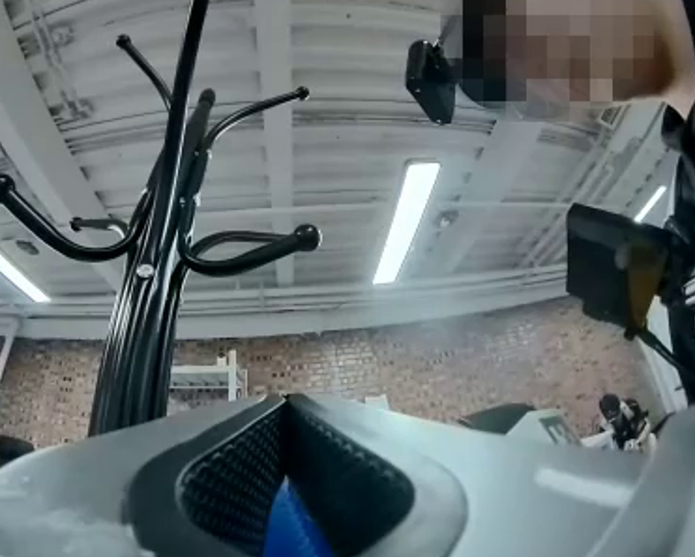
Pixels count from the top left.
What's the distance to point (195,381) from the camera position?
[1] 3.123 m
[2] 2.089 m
[2]
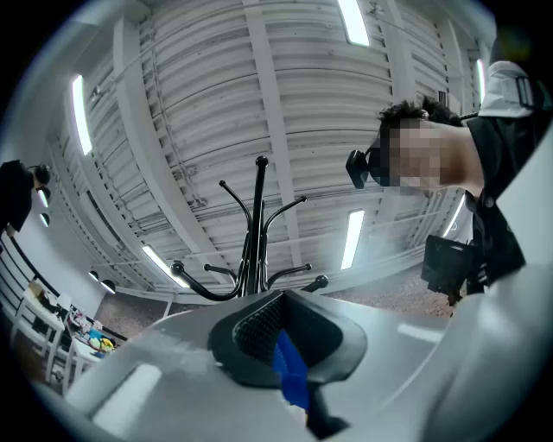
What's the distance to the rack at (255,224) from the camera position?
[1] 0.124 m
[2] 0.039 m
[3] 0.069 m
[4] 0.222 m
[4]
